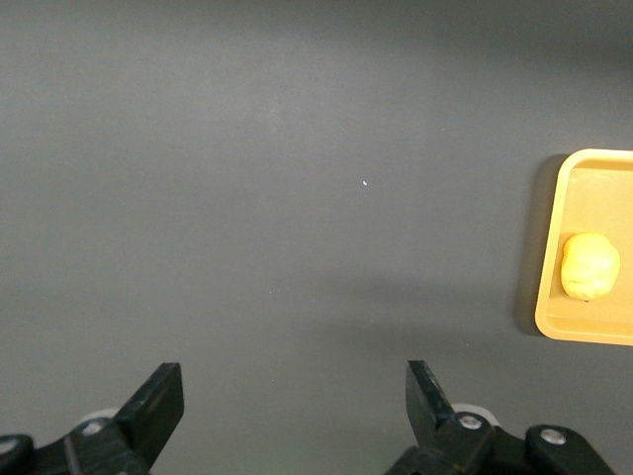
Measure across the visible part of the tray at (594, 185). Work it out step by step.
Physical span ~ 26.5 cm
Edge pixels: (584, 149), (584, 340)
Apparent span = 340 - 149 = 191 px
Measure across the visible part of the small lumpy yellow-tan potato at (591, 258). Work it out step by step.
Physical span ~ 9.0 cm
Edge pixels: (587, 300), (594, 233)
Apparent span = sqrt((594 - 587)**2 + (300 - 233)**2) = 67 px
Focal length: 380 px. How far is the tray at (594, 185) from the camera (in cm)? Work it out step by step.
Distance = focal length * physical span / apparent span = 380 * 26.5 / 191 = 52.7 cm
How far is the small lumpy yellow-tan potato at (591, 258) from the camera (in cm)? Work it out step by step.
Distance = focal length * physical span / apparent span = 380 * 9.0 / 67 = 51.0 cm
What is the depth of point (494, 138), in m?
0.525
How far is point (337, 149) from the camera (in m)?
0.541
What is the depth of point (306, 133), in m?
0.540
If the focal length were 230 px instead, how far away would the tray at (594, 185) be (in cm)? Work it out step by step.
Distance = focal length * physical span / apparent span = 230 * 26.5 / 191 = 31.9 cm
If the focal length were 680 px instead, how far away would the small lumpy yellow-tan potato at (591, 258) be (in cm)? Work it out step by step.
Distance = focal length * physical span / apparent span = 680 * 9.0 / 67 = 91.3 cm
